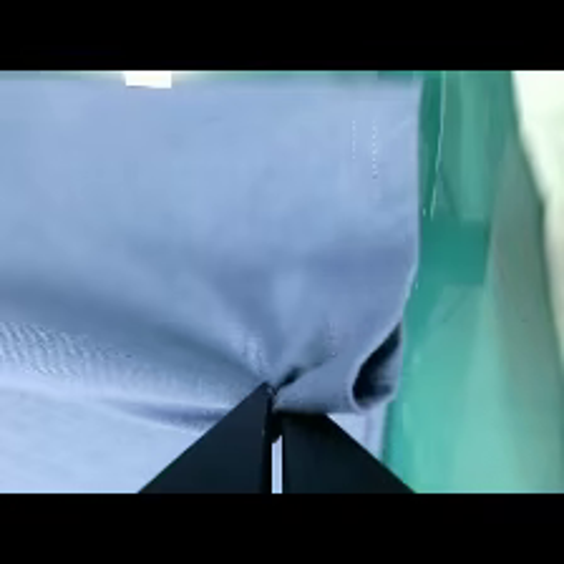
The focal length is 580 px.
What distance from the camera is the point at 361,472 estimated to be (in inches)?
4.42

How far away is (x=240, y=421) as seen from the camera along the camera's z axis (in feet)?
0.45

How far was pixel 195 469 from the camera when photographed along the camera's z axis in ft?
0.37

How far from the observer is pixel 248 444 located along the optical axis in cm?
12.4

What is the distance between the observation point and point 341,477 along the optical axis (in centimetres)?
11.0

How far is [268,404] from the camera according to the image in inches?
5.89
